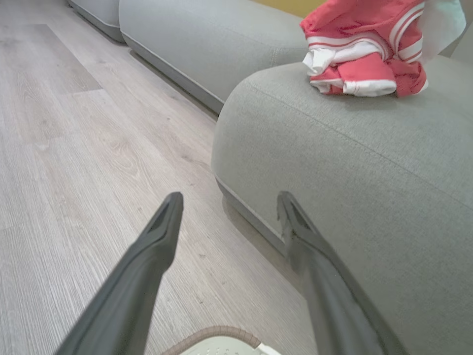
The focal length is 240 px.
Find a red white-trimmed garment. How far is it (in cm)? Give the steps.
Pixel: (363, 33)
Edges: (309, 48), (422, 48)
Apparent size = 422 - 309 = 113 px
Actual size ≈ 16.5 cm
Depth = focal length * actual size / apparent size = 240 * 16.5 / 113 = 35.0 cm
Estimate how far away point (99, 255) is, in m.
0.499
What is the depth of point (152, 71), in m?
1.286
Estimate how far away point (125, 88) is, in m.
1.088
